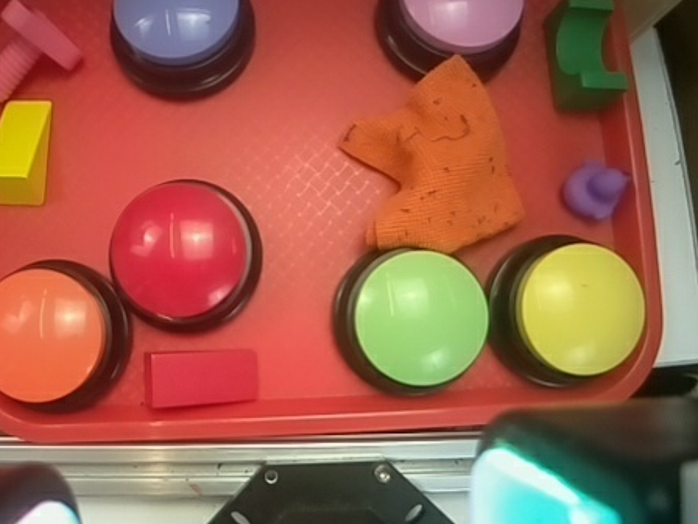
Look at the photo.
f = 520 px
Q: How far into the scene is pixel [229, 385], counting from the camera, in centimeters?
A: 28.3 centimeters
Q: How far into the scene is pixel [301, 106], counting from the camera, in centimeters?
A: 31.7 centimeters
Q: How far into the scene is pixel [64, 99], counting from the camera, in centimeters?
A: 29.9 centimeters
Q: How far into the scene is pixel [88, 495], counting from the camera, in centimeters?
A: 26.5 centimeters
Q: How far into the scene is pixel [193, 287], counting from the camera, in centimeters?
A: 26.8 centimeters
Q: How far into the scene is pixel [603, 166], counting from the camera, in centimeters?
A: 33.8 centimeters
